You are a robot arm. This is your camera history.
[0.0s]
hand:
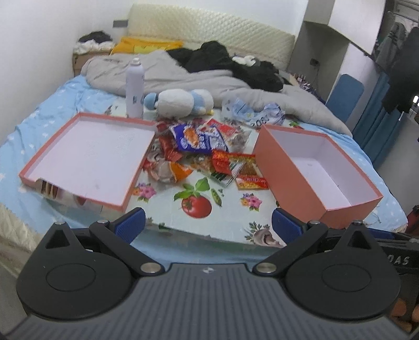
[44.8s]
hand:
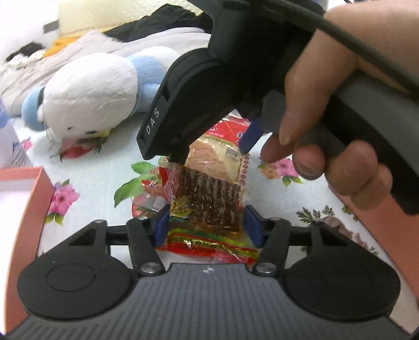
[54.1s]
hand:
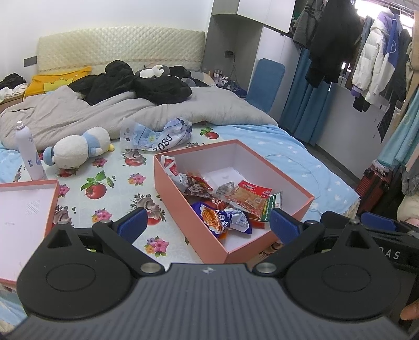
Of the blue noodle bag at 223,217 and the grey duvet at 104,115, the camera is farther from the grey duvet.
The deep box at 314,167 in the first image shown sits 672 mm from the camera.
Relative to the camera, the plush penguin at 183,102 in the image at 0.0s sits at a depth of 654 mm.
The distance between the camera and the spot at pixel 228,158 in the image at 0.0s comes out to 577 mm.
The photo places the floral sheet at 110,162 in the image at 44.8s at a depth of 204 mm.
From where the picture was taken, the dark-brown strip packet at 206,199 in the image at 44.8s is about 152 mm away.
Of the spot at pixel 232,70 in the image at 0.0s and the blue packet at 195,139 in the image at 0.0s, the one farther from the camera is the spot at pixel 232,70 in the image at 0.0s.
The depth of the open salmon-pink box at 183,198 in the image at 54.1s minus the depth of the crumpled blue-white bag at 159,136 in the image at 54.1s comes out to -313 mm.
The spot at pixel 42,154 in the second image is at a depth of 199 mm.
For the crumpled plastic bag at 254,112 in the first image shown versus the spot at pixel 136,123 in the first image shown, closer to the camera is the spot at pixel 136,123 in the first image shown.
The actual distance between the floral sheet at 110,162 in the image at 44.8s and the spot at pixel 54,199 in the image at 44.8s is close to 79 mm.
